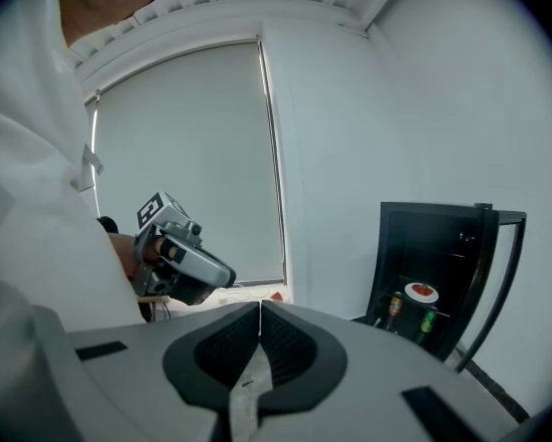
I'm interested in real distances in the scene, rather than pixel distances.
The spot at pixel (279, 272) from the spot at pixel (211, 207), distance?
From the spot at pixel (279, 272) to the spot at pixel (211, 207) it is 72.0 cm.
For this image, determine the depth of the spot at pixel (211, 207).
From the viewpoint of this photo, the spot at pixel (211, 207) is 103.1 cm away.
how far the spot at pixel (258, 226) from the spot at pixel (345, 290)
Measured in 3D, the distance from the spot at pixel (258, 226) to the spot at pixel (345, 290) is 79.2 cm.
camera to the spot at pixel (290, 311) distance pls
Measured from the camera, the spot at pixel (290, 311) is 8.9 cm away.
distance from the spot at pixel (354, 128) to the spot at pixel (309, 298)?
The direct distance between the spot at pixel (354, 128) and the spot at pixel (309, 298) works out to 117.5 cm.
